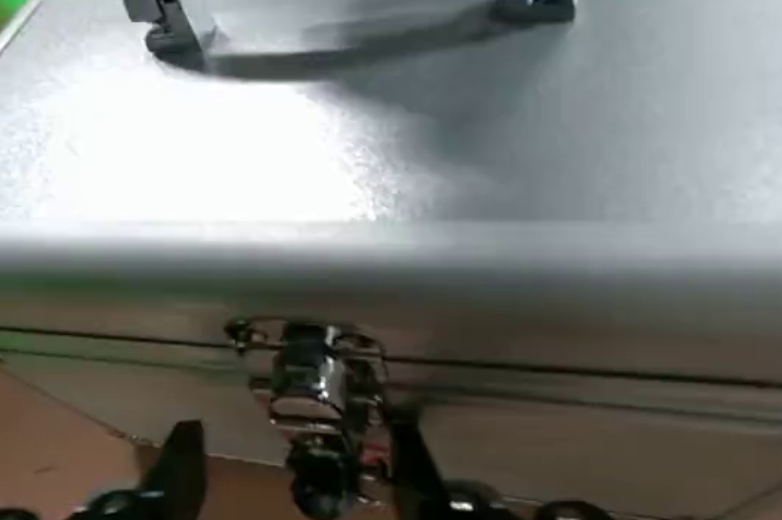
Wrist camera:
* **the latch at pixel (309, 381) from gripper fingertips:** 0.053 meters
